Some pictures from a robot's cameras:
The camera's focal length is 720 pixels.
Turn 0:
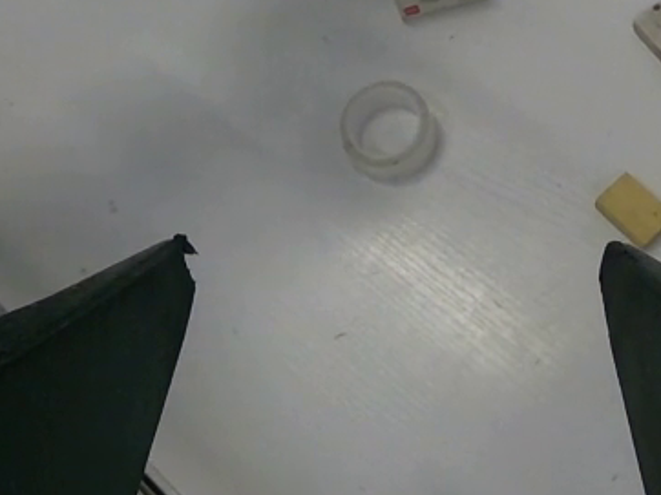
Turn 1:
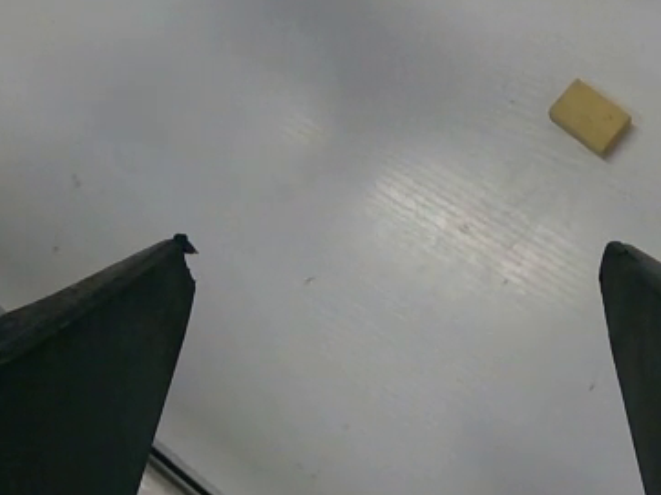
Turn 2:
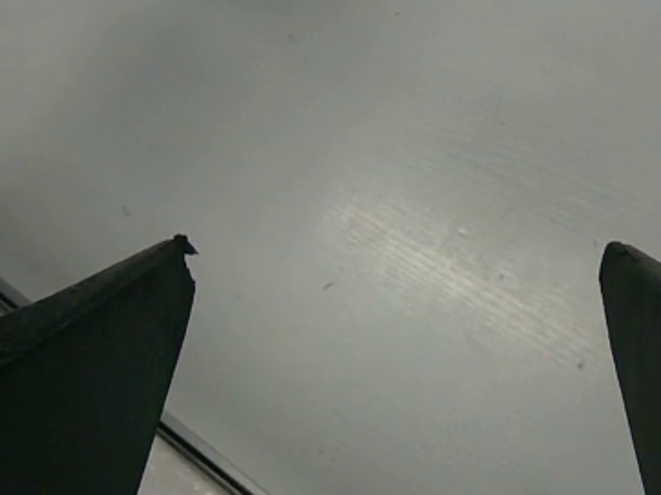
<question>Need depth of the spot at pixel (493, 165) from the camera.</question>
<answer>390 mm</answer>
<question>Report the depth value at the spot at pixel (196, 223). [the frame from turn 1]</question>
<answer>401 mm</answer>
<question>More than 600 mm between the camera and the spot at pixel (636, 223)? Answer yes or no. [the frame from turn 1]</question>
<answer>no</answer>
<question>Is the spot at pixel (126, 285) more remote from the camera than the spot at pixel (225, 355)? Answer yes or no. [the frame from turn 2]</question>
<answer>no</answer>
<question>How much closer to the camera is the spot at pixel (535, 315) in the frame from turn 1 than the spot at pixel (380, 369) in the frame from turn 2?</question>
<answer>66 mm</answer>
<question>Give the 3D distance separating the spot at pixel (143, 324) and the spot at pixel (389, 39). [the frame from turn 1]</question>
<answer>280 mm</answer>
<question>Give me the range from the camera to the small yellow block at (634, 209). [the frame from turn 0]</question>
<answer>329 mm</answer>
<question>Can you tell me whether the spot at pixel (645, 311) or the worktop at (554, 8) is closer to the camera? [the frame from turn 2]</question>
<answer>the spot at pixel (645, 311)</answer>
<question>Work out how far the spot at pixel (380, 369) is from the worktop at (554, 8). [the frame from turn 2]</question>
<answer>230 mm</answer>
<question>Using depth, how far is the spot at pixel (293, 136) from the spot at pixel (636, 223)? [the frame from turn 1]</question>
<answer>182 mm</answer>
